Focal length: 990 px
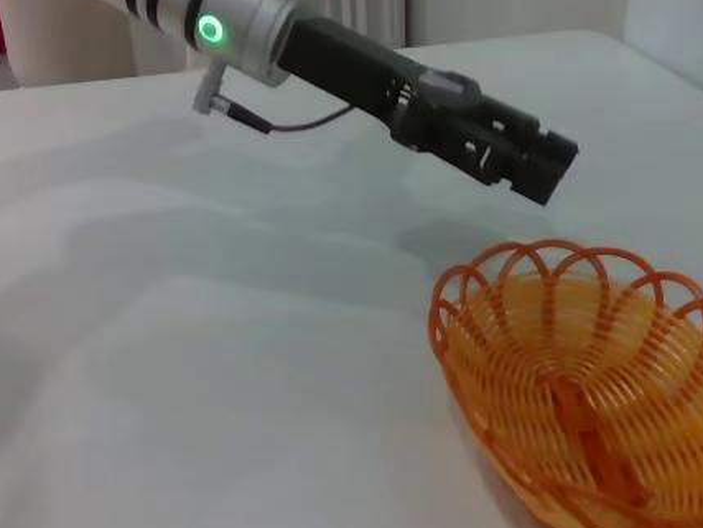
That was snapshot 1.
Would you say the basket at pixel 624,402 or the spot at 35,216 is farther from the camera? The spot at 35,216.
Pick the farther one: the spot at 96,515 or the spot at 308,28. The spot at 308,28.
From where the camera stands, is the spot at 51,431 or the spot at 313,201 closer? The spot at 51,431.
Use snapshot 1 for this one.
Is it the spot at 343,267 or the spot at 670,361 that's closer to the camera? The spot at 670,361.
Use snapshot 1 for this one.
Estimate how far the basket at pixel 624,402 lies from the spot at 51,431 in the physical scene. 245 mm.
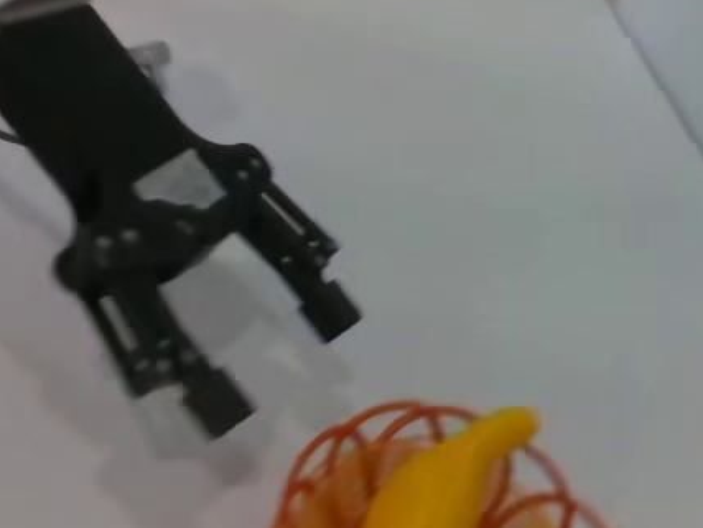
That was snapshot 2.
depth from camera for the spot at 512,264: 500 mm.
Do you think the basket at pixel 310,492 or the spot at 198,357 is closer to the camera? The spot at 198,357.
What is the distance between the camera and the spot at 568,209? 544 mm.
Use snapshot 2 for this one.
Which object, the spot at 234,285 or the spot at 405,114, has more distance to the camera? The spot at 405,114.
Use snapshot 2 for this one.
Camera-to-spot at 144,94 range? 336 mm.
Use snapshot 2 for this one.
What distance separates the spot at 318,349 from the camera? 427 mm.
